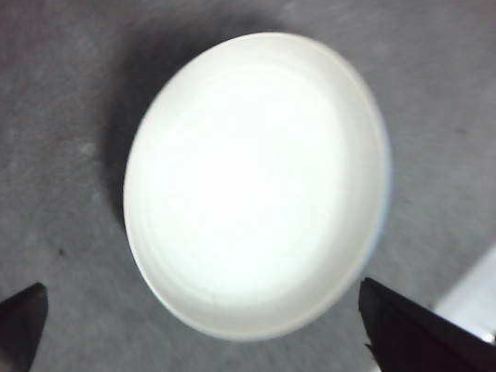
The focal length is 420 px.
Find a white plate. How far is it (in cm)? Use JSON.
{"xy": [259, 181], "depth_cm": 31.0}
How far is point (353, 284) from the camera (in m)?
0.363
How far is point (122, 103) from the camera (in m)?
0.276
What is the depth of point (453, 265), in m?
0.399
